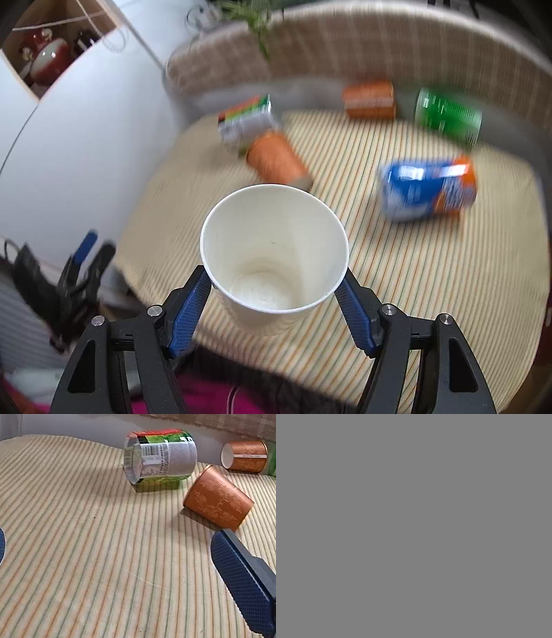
What's the distance from my viewpoint to the striped tablecloth at [84, 547] in mm? 278 mm
Give me the range from the camera to the spot at pixel [9, 481]. Report lengths in mm. 330 mm
The spot at pixel [243, 571] — depth in mm? 90 mm
How long would a straight line from the orange cup at [219, 498] to the striped tablecloth at [84, 547] be in mm? 175 mm
How far is the spot at pixel [171, 621] from where the picture was taken in mm? 232 mm
Compute the depth of the spot at pixel [155, 528] in camera coordinates. Report lengths in mm. 324 mm
Give me the difference in range between the spot at pixel [201, 424] and the spot at pixel [24, 577], the first being farther. Report lengths in mm. 237 mm
How much farther off is the spot at pixel [71, 478] than the orange cup at [219, 498] in mm? 55 mm
